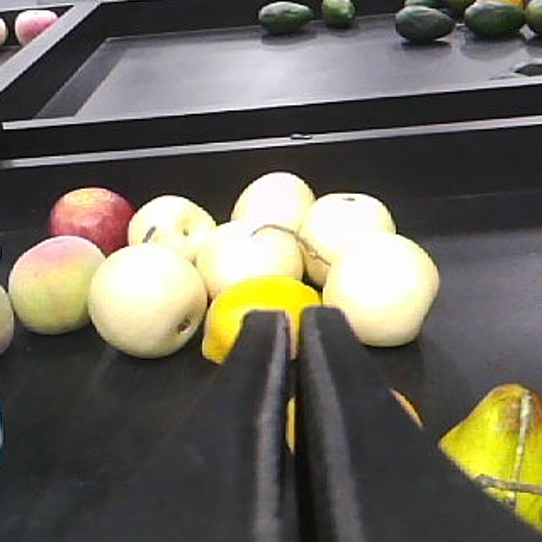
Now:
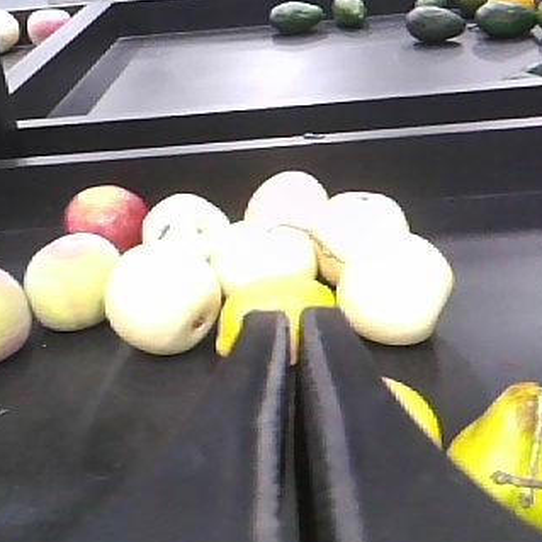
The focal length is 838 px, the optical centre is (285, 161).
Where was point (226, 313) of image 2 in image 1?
[212, 316]
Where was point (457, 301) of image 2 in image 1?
[444, 302]
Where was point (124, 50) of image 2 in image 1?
[113, 50]
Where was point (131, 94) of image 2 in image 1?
[119, 94]
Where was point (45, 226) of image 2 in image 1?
[30, 229]
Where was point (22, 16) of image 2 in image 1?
[10, 16]
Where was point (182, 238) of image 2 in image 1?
[168, 240]
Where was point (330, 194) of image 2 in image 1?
[317, 195]
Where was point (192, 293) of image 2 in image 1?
[178, 295]
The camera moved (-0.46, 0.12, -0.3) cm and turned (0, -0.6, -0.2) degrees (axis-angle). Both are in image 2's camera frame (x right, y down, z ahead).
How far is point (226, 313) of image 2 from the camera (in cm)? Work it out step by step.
Match in image 1: (212, 316)
Lens distortion: small
Corrected for the turn = (212, 316) rotated by (0, 0.6, 0.2) degrees = (220, 316)
Disparity in x = 220 - 226 = -6 px, too small to triangulate
Depth by eye ≈ 59.2 cm
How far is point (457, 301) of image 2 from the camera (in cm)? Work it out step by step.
Match in image 1: (444, 302)
Lens distortion: small
Corrected for the turn = (444, 302) rotated by (0, 0.6, 0.2) degrees = (453, 303)
Disparity in x = 453 - 457 = -4 px, too small to triangulate
Depth by eye ≈ 66.3 cm
